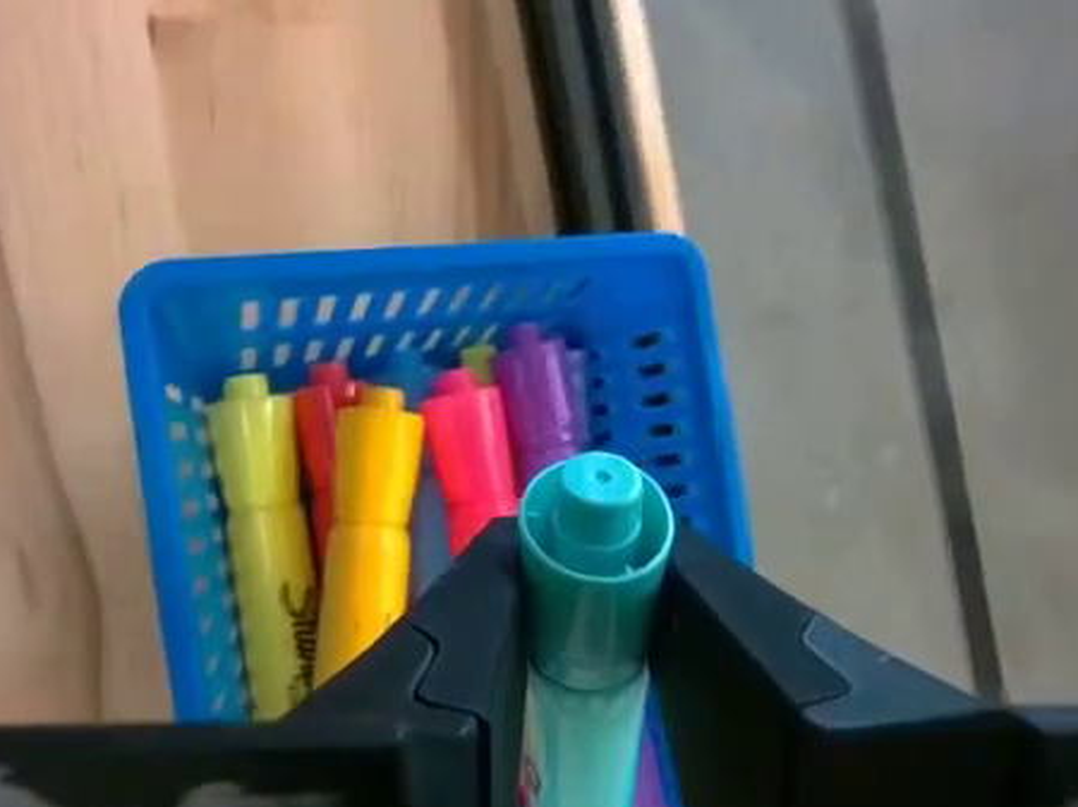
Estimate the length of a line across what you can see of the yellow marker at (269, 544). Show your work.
Physical size ≈ 1.4 cm
Edge pixels: (231, 551), (307, 539)
Size in pixels = √((307 - 231)² + (551 - 539)²) = 77 px
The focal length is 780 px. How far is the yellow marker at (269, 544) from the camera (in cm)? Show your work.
Depth = focal length × physical size / size in pixels = 780 × 1.4 / 77 = 14.2 cm
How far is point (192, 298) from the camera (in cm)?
12.8
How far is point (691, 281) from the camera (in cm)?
16.3
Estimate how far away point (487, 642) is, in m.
0.069
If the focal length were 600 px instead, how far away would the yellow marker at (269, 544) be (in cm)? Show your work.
Depth = focal length × physical size / size in pixels = 600 × 1.4 / 77 = 10.9 cm
